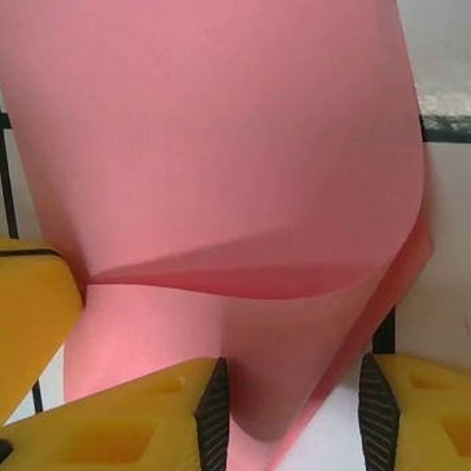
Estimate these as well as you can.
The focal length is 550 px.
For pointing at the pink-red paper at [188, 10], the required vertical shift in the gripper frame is up.
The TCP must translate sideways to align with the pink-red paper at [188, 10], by 1.9 centimetres to the left.
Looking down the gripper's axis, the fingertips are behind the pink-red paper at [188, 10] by 3.4 centimetres.
